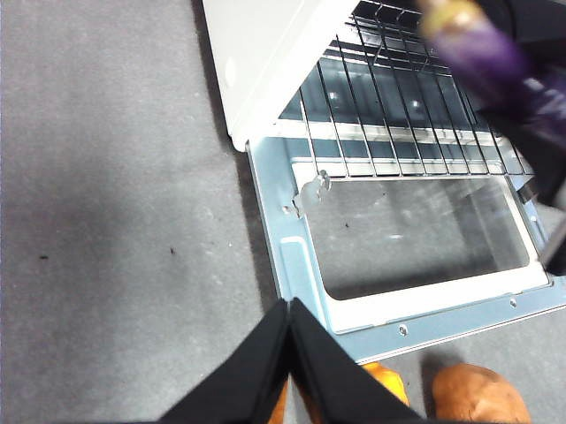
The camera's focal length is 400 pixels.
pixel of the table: [105, 221]
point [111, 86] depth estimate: 11.9 in
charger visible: No
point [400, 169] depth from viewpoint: 13.7 in
